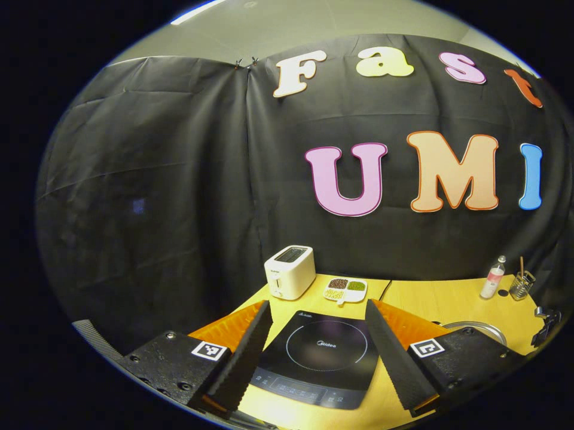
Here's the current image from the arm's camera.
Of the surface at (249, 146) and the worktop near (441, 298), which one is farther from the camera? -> The surface at (249, 146)
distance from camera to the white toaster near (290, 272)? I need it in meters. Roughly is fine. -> Approximately 0.60 m
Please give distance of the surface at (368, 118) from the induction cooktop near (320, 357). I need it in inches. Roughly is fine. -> Approximately 32 in
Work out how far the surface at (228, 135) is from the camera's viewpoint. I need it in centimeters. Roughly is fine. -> Approximately 76 cm
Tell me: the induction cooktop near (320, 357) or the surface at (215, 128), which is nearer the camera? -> The induction cooktop near (320, 357)
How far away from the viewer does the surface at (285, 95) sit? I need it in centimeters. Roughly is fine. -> Approximately 68 cm
